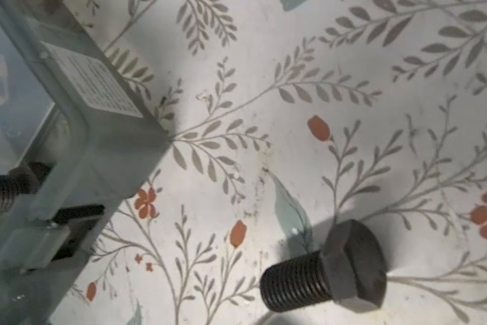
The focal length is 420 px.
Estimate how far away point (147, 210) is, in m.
0.185
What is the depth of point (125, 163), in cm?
15.9
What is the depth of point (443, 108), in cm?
13.5
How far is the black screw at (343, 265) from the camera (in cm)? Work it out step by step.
Physical size ≈ 3.9 cm
Endpoints: (270, 266), (386, 265)
Apparent size = √((386 − 270)² + (266 − 265)²) = 116 px
Depth = focal length × physical size / apparent size = 420 × 3.9 / 116 = 14.1 cm
